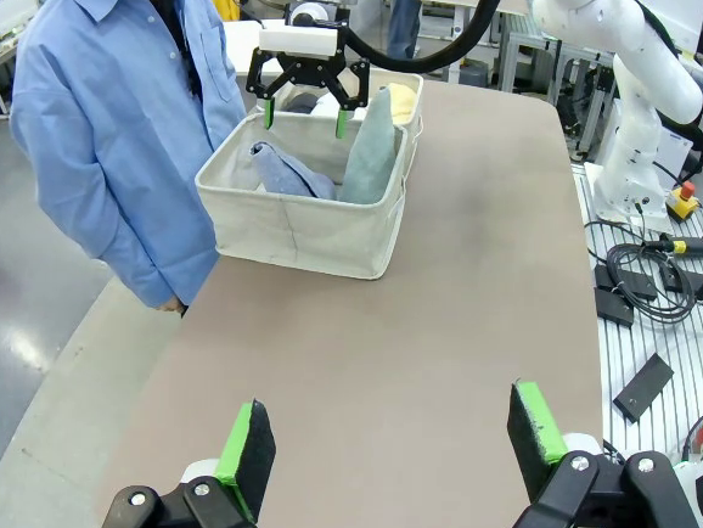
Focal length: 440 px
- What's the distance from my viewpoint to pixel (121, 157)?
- I'd say 65.9 cm.
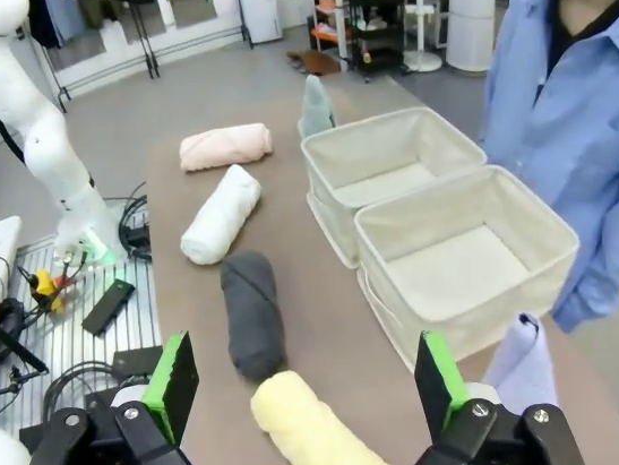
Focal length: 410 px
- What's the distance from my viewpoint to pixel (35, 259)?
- I'd say 101.1 cm.
